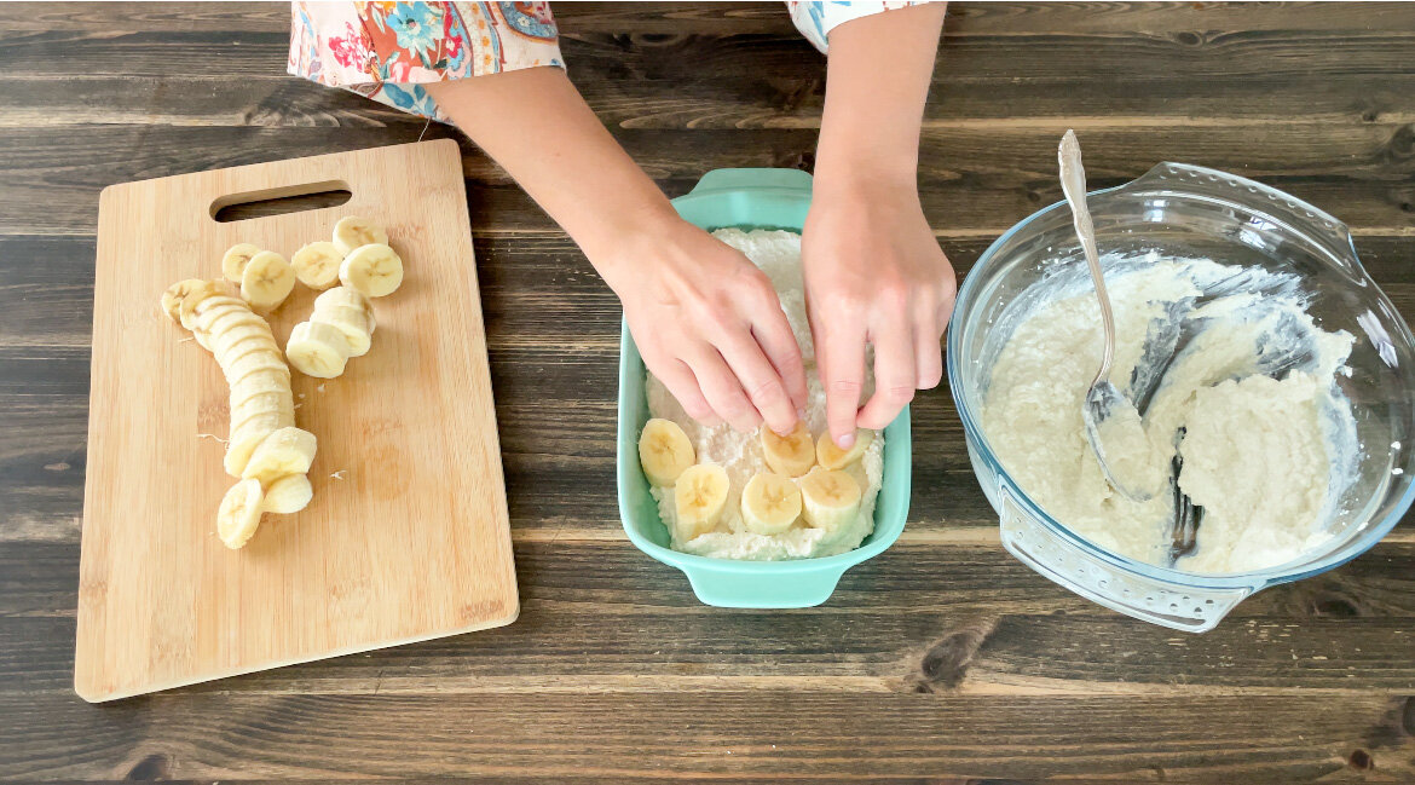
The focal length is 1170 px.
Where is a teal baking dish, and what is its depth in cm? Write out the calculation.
Pixel: (635, 500)
Opposite edges: (733, 168), (763, 606)
Span in the image = sqrt((763 - 733)^2 + (606 - 168)^2) = 439 px
Physical span ≈ 23.9 cm
Depth = focal length * physical span / span in the image = 1170 * 23.9 / 439 = 63.7 cm
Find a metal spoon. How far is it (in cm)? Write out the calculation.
Pixel: (1103, 393)
Opposite edges: (1068, 131), (1125, 495)
Span in the image = sqrt((1125 - 1068)^2 + (495 - 131)^2) = 368 px
Physical span ≈ 20.4 cm
Depth = focal length * physical span / span in the image = 1170 * 20.4 / 368 = 64.9 cm
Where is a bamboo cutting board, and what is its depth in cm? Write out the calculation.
Pixel: (363, 420)
Opposite edges: (226, 675), (363, 153)
Span in the image = sqrt((363 - 226)^2 + (675 - 153)^2) = 540 px
Physical span ≈ 31.5 cm
Depth = focal length * physical span / span in the image = 1170 * 31.5 / 540 = 68.2 cm
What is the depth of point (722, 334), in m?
0.585
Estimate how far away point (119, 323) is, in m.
0.728
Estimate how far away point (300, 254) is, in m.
0.730
